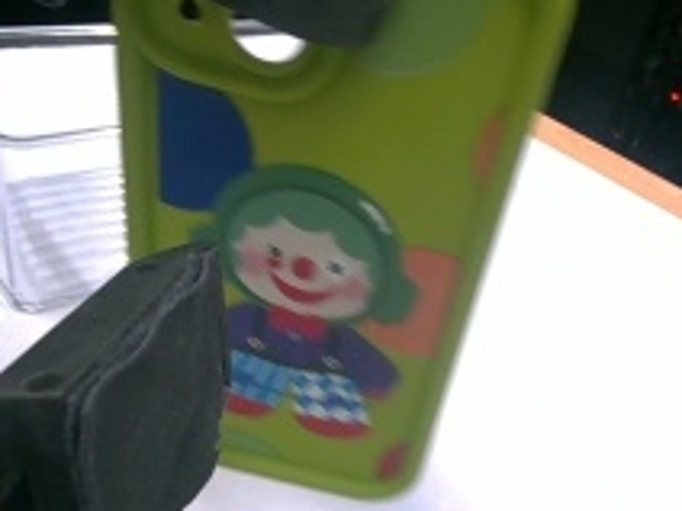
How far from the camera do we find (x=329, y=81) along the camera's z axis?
125 mm

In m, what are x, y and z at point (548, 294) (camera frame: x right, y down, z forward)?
(0.105, 0.020, 0.342)

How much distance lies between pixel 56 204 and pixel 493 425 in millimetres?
184

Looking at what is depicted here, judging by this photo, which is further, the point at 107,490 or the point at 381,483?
the point at 381,483

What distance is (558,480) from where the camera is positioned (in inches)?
9.66

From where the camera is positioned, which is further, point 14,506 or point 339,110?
point 339,110

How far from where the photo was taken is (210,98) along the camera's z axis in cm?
13.4

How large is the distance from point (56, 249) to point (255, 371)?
0.170 meters

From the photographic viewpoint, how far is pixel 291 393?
17.2 cm

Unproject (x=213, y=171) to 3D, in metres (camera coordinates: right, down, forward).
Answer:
(-0.024, -0.017, 0.142)

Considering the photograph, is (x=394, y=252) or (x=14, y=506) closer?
(x=14, y=506)

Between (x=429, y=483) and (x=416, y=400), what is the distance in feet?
0.284

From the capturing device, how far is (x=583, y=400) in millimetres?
281

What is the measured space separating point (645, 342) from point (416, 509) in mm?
157

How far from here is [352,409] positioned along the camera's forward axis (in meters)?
0.171

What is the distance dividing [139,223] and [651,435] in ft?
0.717

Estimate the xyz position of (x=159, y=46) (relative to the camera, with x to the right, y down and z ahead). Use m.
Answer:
(-0.032, -0.037, 0.129)

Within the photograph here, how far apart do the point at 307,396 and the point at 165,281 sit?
9.7cm

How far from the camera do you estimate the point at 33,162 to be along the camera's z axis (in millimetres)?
255

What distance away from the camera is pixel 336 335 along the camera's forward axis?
0.158 meters

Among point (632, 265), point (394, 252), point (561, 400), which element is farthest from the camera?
point (632, 265)

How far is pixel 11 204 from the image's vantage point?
266mm

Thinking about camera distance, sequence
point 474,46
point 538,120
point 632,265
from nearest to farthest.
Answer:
point 474,46
point 632,265
point 538,120
